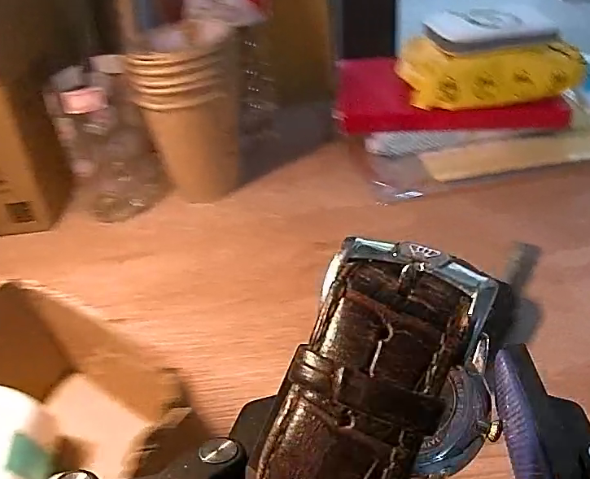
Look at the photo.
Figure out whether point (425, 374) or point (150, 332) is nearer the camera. The nearer one is point (425, 374).
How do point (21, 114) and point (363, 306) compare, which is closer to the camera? Point (363, 306) is in front.
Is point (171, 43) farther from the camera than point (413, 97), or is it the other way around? Point (413, 97) sits farther back.
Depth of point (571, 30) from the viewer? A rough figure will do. The camera is 178 centimetres from point (571, 30).
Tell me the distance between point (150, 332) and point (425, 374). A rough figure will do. Close to 23 centimetres.
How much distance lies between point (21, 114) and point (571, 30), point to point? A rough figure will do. Looks like 216 centimetres.
